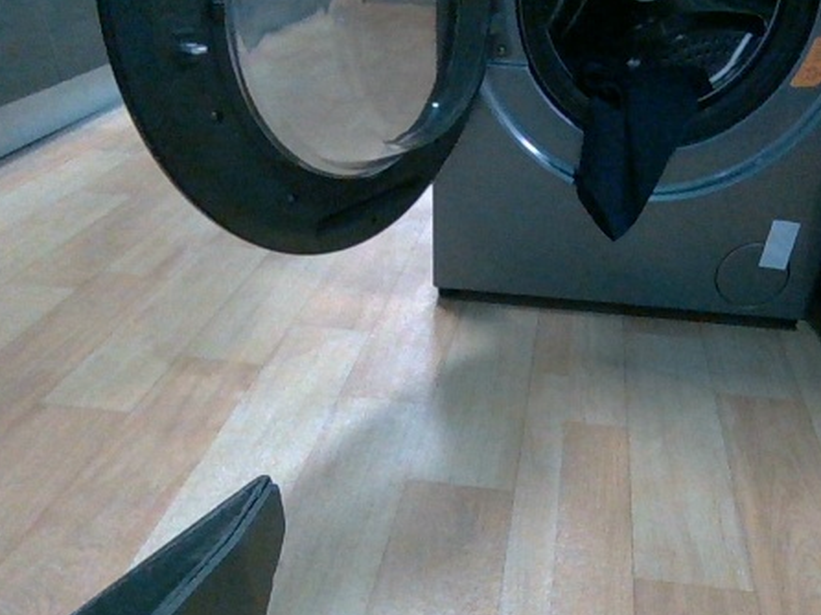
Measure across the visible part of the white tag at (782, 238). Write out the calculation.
Actual size: about 7.2 cm
Edge pixels: (773, 267), (788, 222)
Apparent size = sqrt((788 - 773)^2 + (267 - 222)^2) = 47 px
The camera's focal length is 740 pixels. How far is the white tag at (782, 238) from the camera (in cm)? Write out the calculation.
Distance from the camera = focal length * actual size / apparent size = 740 * 7.2 / 47 = 113.4 cm
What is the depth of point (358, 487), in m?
0.850
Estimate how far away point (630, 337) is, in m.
1.158
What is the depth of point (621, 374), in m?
1.073
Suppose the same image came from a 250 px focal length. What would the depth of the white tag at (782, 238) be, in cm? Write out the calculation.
Distance from the camera = focal length * actual size / apparent size = 250 * 7.2 / 47 = 38.3 cm
